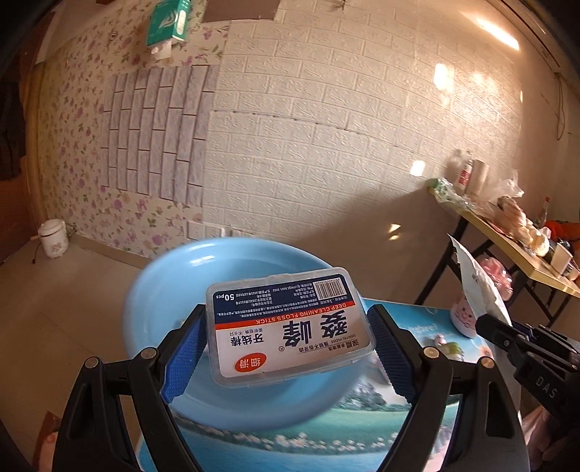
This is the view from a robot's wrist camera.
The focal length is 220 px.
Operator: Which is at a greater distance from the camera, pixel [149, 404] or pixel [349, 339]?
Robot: pixel [349, 339]
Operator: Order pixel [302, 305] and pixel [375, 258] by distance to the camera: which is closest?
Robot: pixel [302, 305]
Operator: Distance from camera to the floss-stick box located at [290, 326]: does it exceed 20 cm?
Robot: no
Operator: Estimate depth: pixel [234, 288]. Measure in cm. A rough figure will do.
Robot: 11
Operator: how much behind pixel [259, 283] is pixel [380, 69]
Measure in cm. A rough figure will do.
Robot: 45
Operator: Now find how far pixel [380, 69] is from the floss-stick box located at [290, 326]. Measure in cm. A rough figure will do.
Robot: 87
